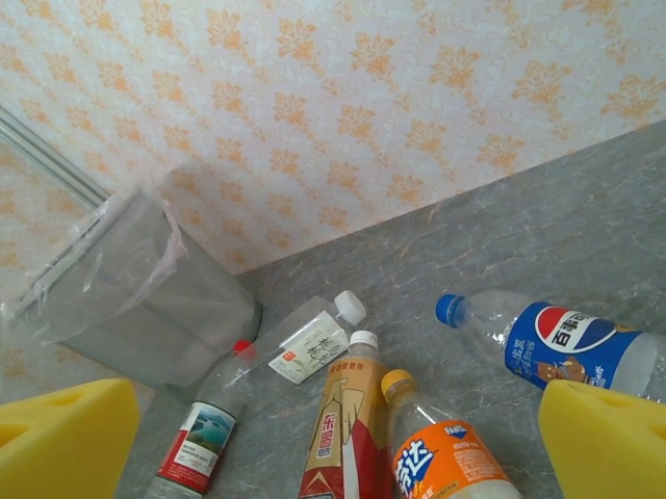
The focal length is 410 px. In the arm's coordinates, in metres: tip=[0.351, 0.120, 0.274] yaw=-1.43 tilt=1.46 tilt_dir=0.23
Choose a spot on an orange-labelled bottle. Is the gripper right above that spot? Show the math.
Orange-labelled bottle: pixel (447, 466)
Spot straight below the gripper: below the image
Offset right in the image ≈ -0.056 m
Offset up in the image ≈ 0.078 m
Image right, in the arm's axes = (cos(yaw), sin(yaw)) = (cos(-1.43), sin(-1.43)) = (0.140, -0.990)
Image up, in the arm's axes = (-sin(yaw), cos(yaw)) = (0.990, 0.140)
Move = offset right × image right + offset up × image up = -0.056 × (0.140, -0.990) + 0.078 × (0.990, 0.140) = (0.069, 0.066) m
New position = tip + move = (0.351, 0.120) + (0.069, 0.066) = (0.420, 0.186) m
Distance to move = √(0.069² + 0.066²) = 0.095 m
Lined up (within 0.02 m)? 0.095 ≥ 0.02, so no
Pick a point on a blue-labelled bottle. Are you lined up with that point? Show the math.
Blue-labelled bottle: pixel (567, 348)
Spot straight below the gripper: below the image
Offset right in the image ≈ 0.044 m
Offset up in the image ≈ 0.130 m
Image right, in the arm's axes = (cos(yaw), sin(yaw)) = (cos(-1.43), sin(-1.43)) = (0.140, -0.990)
Image up, in the arm's axes = (-sin(yaw), cos(yaw)) = (0.990, 0.140)
Move = offset right × image right + offset up × image up = 0.044 × (0.140, -0.990) + 0.130 × (0.990, 0.140) = (0.135, -0.025) m
New position = tip + move = (0.351, 0.120) + (0.135, -0.025) = (0.486, 0.095) m
Distance to move = √(0.135² + (-0.025)²) = 0.137 m
Lined up (within 0.02 m)? 0.137 ≥ 0.02, so no
